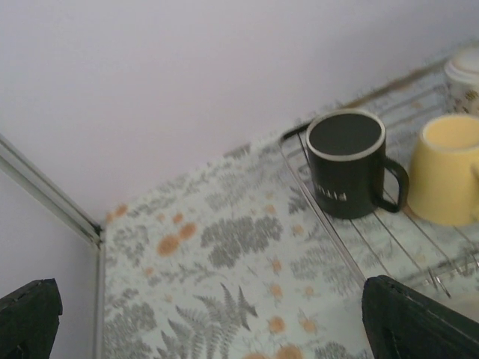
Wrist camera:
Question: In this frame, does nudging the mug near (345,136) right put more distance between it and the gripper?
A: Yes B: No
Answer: A

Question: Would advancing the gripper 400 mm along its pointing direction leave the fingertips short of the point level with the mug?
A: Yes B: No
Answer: B

